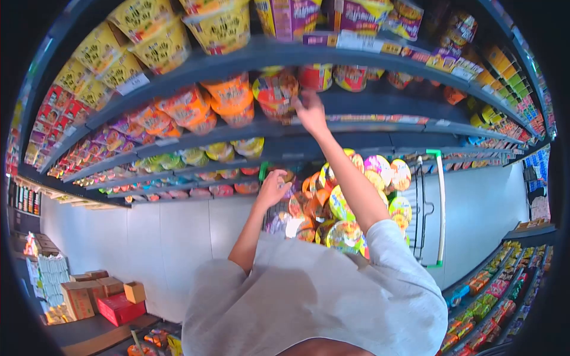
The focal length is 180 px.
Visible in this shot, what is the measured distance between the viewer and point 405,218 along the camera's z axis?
657 millimetres

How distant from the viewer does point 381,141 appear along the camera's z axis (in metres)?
0.869

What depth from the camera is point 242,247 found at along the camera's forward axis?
43.6 cm

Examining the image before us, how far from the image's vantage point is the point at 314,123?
0.411m

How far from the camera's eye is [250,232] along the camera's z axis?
1.498ft

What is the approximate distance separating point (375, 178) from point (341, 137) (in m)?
0.275

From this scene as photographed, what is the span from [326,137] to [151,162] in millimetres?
800

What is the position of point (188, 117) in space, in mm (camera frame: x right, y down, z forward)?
(-271, -173, 441)

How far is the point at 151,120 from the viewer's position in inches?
16.72

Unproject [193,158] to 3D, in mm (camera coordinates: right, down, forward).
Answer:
(-432, -92, 779)

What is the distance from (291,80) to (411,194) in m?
0.693

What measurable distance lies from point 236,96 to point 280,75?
161mm

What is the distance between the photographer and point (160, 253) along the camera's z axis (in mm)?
1438

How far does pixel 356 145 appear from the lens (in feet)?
2.853

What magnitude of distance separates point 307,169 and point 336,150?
25.56 inches

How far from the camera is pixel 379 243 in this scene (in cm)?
29.1

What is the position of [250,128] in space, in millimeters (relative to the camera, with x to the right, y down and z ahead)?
(-140, -205, 727)
